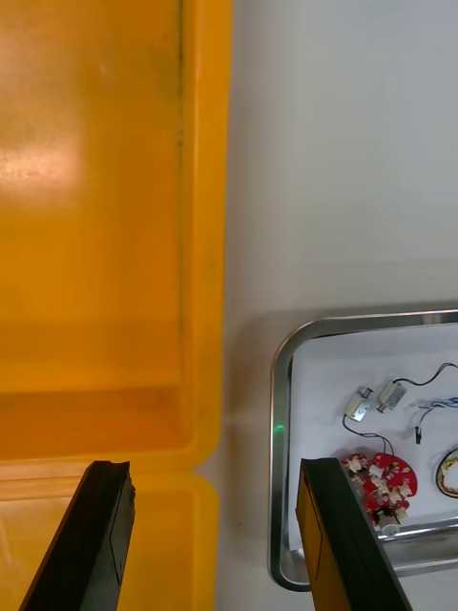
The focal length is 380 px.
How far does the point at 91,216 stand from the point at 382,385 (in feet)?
0.843

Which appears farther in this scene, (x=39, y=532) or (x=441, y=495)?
(x=441, y=495)

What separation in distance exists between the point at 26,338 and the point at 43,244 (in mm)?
68

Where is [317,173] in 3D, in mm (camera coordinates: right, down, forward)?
(65, -83, 251)

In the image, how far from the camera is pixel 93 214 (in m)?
0.240

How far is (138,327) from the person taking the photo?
0.876 feet

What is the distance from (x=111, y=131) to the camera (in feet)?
0.746

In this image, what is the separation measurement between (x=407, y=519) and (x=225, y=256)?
1.032ft

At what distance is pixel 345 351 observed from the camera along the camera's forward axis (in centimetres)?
29.1

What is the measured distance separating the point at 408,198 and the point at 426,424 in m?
0.196

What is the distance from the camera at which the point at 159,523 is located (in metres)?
0.322

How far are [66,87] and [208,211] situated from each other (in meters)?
0.123

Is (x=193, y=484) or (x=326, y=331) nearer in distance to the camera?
(x=193, y=484)

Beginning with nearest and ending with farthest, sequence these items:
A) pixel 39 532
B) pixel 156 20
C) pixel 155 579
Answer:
pixel 156 20 → pixel 39 532 → pixel 155 579

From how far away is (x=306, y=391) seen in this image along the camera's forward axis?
11.71 inches

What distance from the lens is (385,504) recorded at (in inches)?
13.06

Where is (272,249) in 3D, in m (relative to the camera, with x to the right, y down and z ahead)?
(0.037, -0.033, 0.264)

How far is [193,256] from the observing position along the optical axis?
0.617 ft

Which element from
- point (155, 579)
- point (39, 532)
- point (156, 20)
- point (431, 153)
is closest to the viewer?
point (156, 20)

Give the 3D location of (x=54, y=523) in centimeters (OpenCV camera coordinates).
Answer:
(-13.7, 18.9, 30.9)

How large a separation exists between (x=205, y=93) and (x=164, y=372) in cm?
18.9

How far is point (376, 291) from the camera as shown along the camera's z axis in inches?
11.11

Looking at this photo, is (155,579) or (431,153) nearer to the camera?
(431,153)
